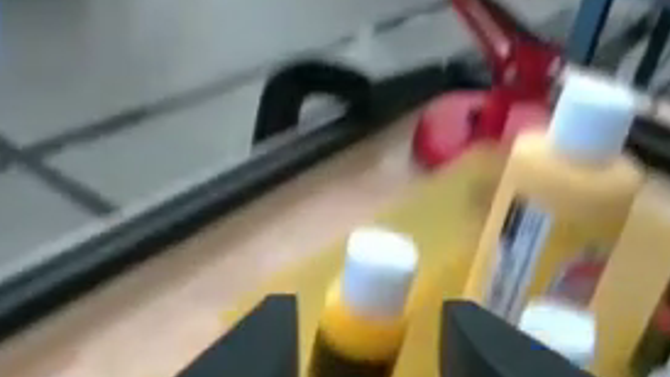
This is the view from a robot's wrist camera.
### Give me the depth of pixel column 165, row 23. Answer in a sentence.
Pixel column 165, row 23 has a depth from the camera of 3149 mm.

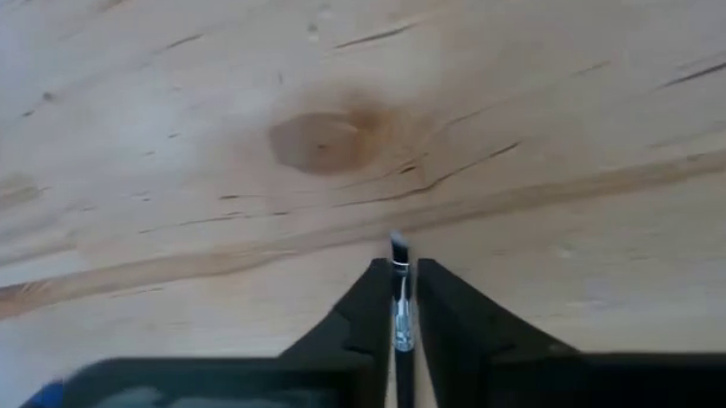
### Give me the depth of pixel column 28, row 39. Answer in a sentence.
Pixel column 28, row 39 has a depth from the camera of 98 mm.

